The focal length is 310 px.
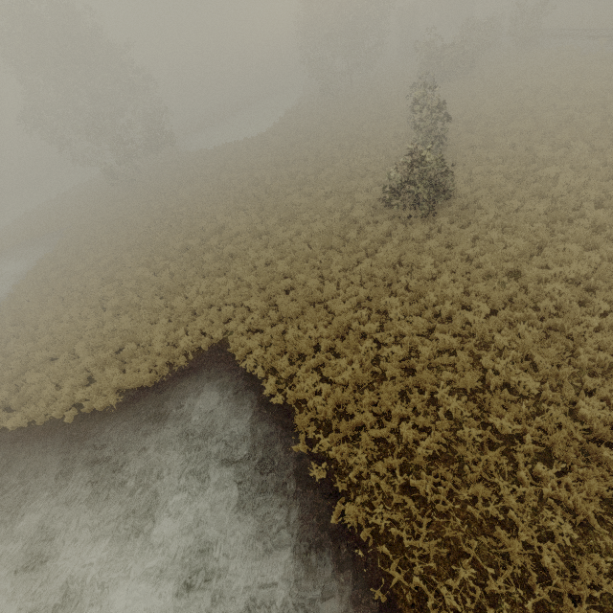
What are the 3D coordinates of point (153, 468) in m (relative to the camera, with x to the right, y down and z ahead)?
(-4.65, 4.94, 9.32)

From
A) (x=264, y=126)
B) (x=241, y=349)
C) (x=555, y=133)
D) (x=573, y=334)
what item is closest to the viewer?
(x=573, y=334)

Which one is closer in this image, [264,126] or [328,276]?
[328,276]

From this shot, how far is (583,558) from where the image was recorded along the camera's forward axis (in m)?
5.14

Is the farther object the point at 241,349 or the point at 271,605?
the point at 241,349

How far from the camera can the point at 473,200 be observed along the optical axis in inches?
559

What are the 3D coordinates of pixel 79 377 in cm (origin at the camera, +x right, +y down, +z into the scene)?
(-942, 297, 1274)

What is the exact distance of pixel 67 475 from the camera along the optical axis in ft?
32.8

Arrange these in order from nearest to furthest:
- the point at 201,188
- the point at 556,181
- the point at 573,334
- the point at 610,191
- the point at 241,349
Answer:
the point at 573,334 < the point at 241,349 < the point at 610,191 < the point at 556,181 < the point at 201,188

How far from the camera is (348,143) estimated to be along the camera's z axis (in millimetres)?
25141

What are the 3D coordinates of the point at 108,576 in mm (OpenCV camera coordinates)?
(-4915, 6701, 7617)

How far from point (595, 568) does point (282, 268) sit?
12.6m

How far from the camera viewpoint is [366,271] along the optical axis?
1274cm

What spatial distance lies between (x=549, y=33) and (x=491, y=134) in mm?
26665

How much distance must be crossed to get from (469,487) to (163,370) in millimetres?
10886

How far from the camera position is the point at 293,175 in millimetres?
23031

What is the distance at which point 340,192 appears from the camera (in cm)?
1842

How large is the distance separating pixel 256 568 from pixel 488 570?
4720 millimetres

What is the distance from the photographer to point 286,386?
9945 mm

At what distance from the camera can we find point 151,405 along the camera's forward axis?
11094mm

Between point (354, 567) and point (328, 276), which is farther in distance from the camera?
point (328, 276)
